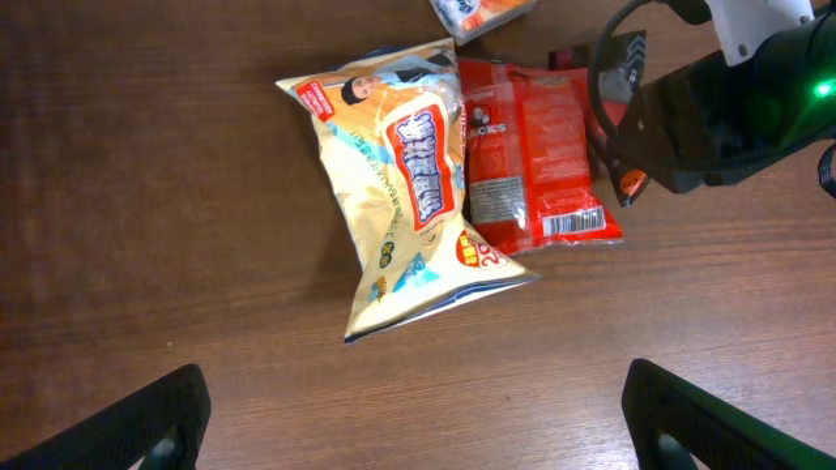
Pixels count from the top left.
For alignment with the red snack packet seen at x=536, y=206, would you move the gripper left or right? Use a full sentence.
Measured against the claw, the red snack packet seen at x=536, y=206 lies right.

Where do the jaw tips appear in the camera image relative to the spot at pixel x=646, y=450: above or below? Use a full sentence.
In the camera image, the jaw tips are above the spot at pixel x=646, y=450.

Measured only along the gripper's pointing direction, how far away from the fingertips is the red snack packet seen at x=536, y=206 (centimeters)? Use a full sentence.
Moving straight along its axis, the tool tip reaches the level of the red snack packet seen at x=536, y=206 after 20.8 centimeters.

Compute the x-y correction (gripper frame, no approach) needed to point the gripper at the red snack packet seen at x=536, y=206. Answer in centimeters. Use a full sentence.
To line the gripper up with the red snack packet seen at x=536, y=206 in its own frame, it should move 8.3 centimeters to the right and 4.1 centimeters down.

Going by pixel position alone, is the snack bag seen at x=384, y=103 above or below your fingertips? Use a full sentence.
The snack bag seen at x=384, y=103 appears above the fingertips in the shot.

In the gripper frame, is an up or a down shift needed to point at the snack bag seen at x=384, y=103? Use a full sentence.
In the gripper frame, the vertical direction toward the snack bag seen at x=384, y=103 is up.

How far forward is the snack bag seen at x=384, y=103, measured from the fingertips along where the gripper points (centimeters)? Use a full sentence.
Along the tool axis, the snack bag seen at x=384, y=103 sits beyond the tool tip by 22.4 centimeters.

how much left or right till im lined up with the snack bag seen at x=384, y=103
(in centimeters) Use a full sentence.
Taken left-right from the claw, the snack bag seen at x=384, y=103 is located 2.3 centimeters to the left.

